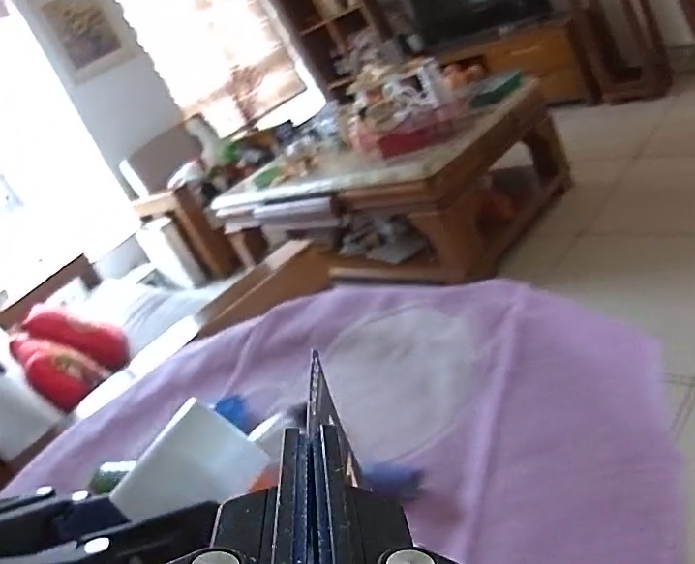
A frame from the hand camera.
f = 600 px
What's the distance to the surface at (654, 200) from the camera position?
1.96 metres
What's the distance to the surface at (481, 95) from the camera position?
2.12 metres
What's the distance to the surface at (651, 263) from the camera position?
1.66 metres
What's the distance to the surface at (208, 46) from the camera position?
4.09 metres
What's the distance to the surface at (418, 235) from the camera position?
2.20 metres
